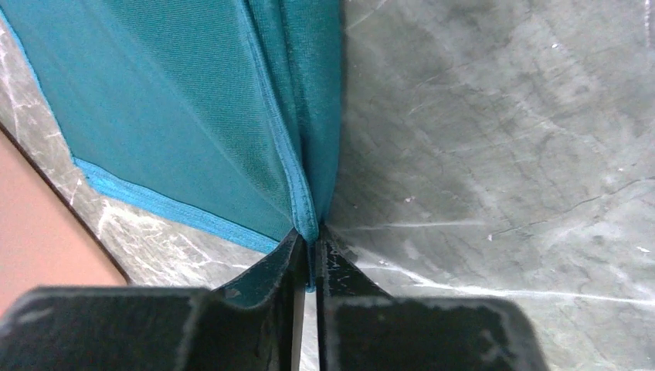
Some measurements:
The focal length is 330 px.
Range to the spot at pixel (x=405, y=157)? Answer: 4.5 inches
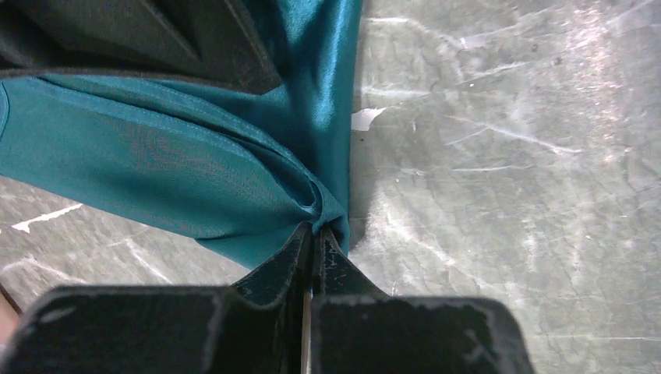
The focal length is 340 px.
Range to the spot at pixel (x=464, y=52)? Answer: 5.2 inches
